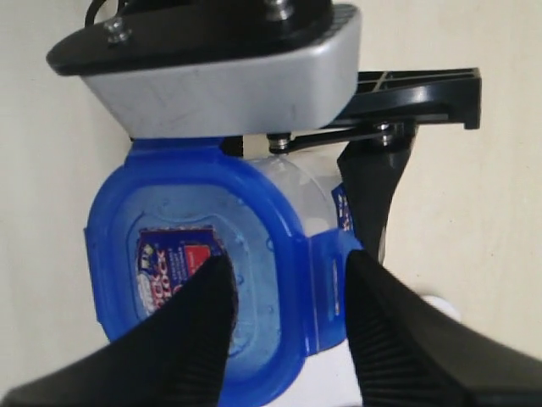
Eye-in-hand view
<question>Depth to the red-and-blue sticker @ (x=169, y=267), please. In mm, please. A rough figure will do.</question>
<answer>125</answer>
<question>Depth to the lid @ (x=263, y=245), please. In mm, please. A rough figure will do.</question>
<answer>113</answer>
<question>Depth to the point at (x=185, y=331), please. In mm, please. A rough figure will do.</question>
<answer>75</answer>
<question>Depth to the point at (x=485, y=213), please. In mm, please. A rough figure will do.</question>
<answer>318</answer>
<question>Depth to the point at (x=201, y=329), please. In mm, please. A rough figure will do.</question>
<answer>82</answer>
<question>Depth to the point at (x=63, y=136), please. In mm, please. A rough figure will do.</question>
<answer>246</answer>
